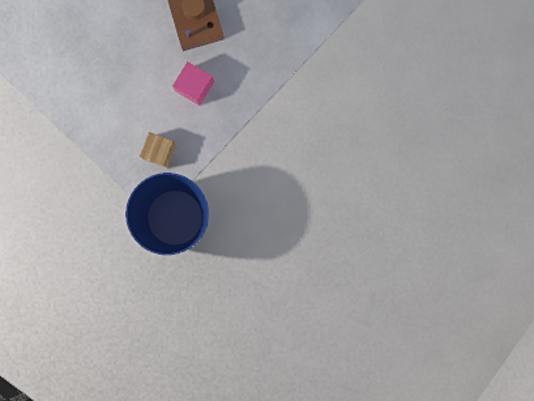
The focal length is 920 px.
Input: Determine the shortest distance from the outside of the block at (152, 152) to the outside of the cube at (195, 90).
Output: 0.054 meters.
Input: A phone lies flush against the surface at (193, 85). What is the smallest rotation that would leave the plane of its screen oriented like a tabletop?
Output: 0 deg.
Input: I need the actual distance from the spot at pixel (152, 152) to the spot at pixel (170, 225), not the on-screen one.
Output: 0.091 meters.
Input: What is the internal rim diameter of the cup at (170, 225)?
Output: 0.089 meters.
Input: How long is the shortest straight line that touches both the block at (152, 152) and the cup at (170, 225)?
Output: 0.018 meters.
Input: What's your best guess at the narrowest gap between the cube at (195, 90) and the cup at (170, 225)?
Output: 0.095 meters.
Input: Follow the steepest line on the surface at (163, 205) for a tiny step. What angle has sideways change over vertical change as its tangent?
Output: 90 deg.
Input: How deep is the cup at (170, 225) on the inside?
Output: 0.077 meters.
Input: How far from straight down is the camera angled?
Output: 5 deg.
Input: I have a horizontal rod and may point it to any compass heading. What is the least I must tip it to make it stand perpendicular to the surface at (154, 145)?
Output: 90 deg.
